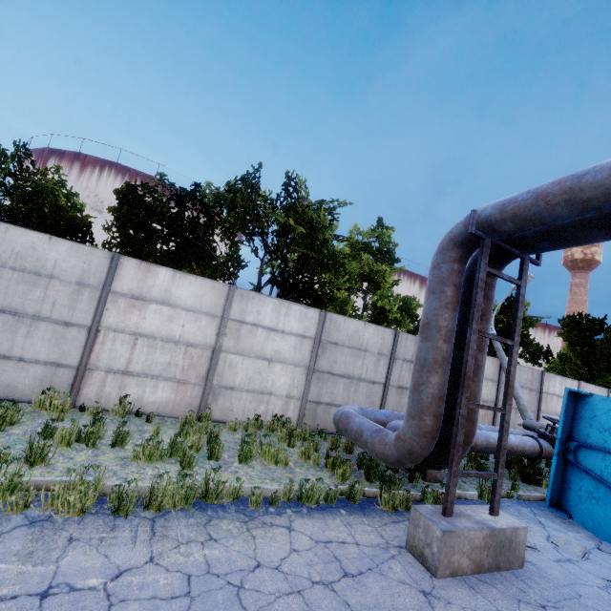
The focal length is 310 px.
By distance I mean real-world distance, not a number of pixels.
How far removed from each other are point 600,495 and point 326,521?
602cm

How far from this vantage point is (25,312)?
6.79 meters

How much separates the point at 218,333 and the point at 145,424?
272 centimetres

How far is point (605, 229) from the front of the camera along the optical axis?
409 centimetres

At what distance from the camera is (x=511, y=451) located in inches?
333

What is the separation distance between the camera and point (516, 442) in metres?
8.60

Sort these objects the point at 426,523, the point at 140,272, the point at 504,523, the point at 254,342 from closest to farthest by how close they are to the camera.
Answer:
the point at 426,523 < the point at 504,523 < the point at 140,272 < the point at 254,342

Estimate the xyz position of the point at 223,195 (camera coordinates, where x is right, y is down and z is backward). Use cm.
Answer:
(-315, -426, -1180)

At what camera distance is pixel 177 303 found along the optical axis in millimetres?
8031

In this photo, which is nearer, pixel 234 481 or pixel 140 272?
pixel 234 481

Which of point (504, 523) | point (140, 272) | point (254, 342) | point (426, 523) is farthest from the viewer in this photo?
point (254, 342)

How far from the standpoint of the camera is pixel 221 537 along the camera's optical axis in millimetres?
3771

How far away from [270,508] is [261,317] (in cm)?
511

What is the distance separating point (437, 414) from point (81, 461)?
5719mm

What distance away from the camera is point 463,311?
5.66 metres

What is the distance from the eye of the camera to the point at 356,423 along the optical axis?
6.41m

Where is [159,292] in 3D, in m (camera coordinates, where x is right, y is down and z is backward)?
(-3.76, -0.33, -7.88)

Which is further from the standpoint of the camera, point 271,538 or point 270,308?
point 270,308

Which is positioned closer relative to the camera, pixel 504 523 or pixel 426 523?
pixel 426 523

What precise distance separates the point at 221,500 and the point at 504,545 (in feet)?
13.5

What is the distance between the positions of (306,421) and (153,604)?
6.83 metres

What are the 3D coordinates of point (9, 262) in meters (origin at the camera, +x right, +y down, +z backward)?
(-6.52, -0.96, -6.72)

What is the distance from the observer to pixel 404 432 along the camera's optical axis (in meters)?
5.10
